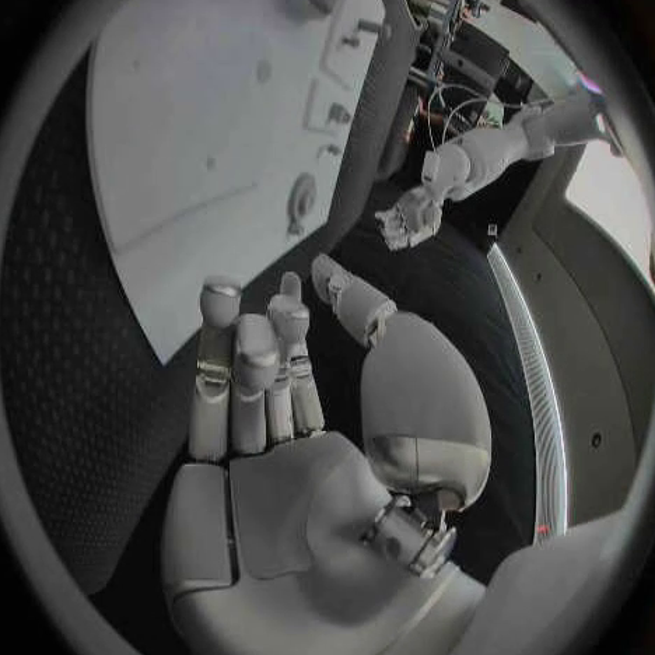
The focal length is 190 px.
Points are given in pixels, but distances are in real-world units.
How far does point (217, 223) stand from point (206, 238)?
0.63 inches

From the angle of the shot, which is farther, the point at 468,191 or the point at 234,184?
the point at 468,191

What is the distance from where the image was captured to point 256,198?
0.598 feet

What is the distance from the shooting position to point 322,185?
0.314 meters

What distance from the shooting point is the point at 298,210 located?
26.5 cm

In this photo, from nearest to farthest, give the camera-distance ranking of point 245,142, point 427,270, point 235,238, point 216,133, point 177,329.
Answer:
1. point 216,133
2. point 245,142
3. point 177,329
4. point 235,238
5. point 427,270

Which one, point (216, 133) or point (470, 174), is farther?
point (470, 174)

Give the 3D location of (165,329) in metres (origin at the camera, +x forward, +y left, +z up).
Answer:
(0.142, 0.156, -0.002)

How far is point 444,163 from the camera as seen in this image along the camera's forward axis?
0.324 meters

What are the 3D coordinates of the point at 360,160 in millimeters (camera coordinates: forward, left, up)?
(428, -89, 361)

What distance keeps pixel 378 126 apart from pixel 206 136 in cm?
53.2

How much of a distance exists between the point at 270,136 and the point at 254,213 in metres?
0.072

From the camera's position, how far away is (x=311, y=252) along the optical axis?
429mm

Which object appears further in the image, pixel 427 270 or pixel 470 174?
pixel 427 270

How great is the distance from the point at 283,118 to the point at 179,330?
0.693 ft

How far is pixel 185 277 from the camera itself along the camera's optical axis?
14.2cm

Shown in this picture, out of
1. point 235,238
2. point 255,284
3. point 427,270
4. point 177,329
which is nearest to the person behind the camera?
point 177,329

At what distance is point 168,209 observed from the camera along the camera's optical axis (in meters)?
0.097

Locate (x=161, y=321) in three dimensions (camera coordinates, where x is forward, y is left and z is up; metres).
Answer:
(0.134, 0.153, 0.004)

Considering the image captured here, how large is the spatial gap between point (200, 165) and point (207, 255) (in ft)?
0.236

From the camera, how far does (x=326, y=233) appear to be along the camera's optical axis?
1.527 ft

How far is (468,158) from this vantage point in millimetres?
300

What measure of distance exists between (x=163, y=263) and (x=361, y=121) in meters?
0.429
